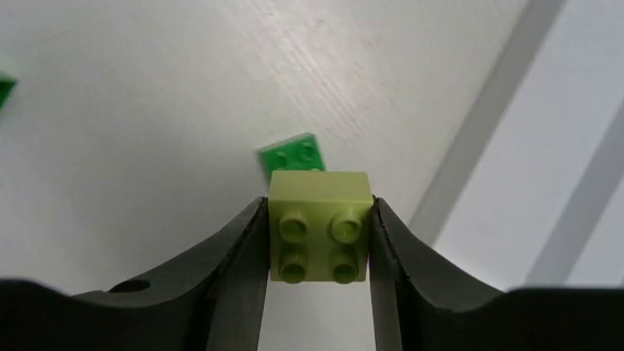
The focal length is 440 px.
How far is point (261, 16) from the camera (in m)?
0.245
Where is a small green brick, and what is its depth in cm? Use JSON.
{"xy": [318, 208], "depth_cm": 12.8}
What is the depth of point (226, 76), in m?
0.246
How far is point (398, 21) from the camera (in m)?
0.264
